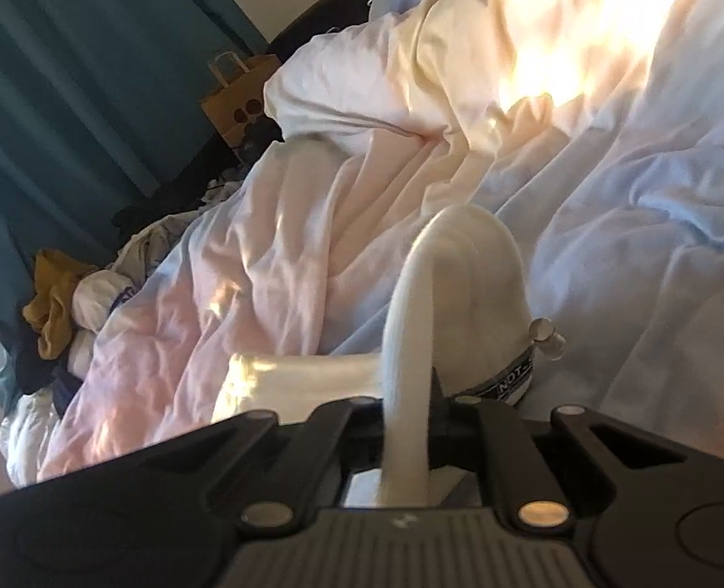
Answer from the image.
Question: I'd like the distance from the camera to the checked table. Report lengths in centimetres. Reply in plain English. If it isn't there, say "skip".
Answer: skip

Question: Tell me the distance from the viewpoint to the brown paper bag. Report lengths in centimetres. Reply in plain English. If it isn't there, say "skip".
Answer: It's 146.9 cm away.

